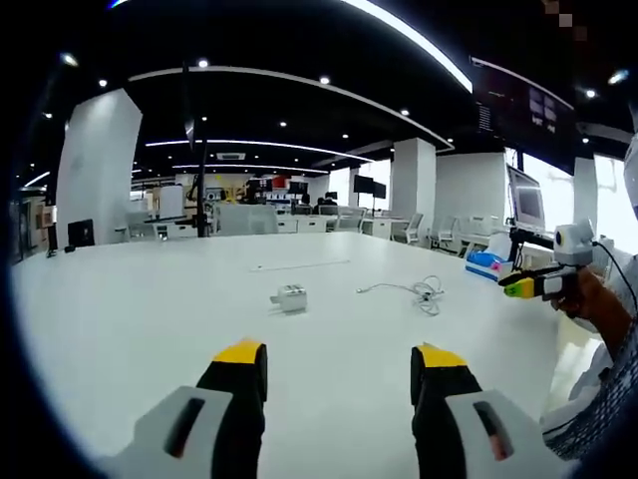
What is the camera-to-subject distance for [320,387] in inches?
6.64

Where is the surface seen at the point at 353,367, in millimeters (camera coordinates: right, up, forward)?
(21, -131, 199)

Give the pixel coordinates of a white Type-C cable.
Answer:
(424, 292)

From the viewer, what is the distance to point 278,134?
444.3cm

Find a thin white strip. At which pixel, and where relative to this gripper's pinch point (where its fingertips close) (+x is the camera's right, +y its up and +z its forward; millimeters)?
[301, 265], offset (-86, -4, 450)

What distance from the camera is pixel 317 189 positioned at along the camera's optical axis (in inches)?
235.23

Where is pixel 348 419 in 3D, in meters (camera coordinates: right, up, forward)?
(0.012, -0.144, 0.130)

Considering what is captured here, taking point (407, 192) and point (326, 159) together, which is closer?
point (407, 192)

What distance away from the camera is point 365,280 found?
477 mm

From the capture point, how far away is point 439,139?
374.4 cm

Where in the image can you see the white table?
(140,320)

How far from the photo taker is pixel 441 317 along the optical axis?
11.83 inches

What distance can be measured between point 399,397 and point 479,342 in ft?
0.52

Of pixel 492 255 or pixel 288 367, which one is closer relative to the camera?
pixel 288 367

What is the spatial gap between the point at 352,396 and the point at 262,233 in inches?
60.66

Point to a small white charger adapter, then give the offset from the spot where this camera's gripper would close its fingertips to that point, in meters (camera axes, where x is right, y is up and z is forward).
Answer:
(289, 297), offset (-0.064, -0.028, 0.184)

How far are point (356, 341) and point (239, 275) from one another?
33.1cm

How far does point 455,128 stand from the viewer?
3252mm

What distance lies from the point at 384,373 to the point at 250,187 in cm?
536.3

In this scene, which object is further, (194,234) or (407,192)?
(407,192)

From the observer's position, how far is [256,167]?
5.33 meters
